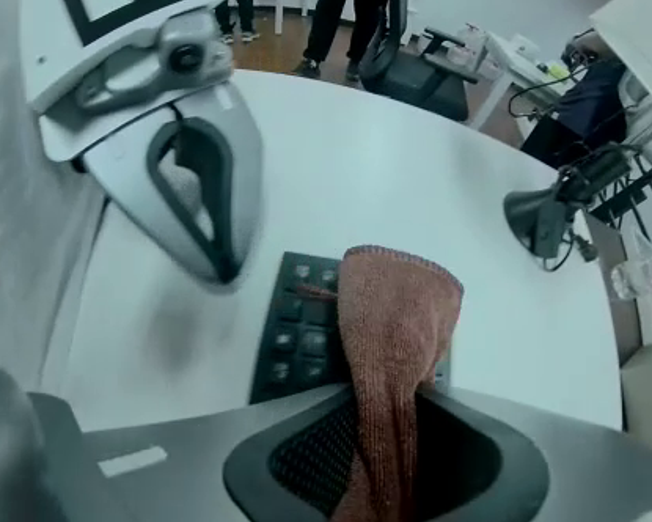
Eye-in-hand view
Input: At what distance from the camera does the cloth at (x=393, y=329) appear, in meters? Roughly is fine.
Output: ~0.10 meters
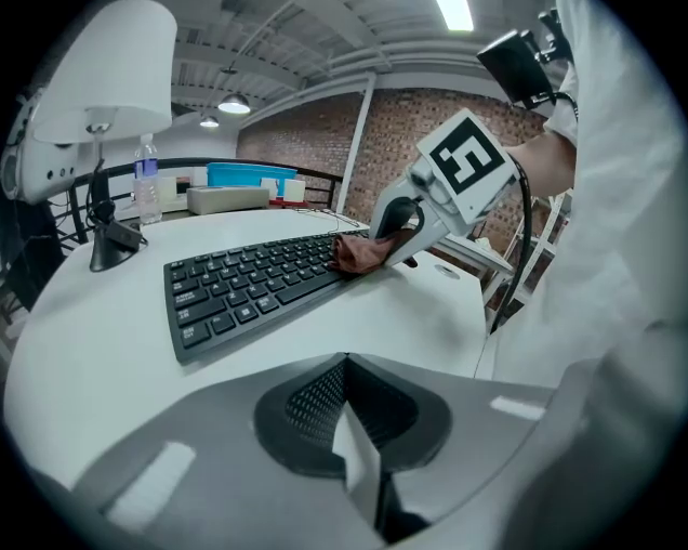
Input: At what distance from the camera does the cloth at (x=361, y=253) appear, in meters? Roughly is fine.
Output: ~0.19 meters
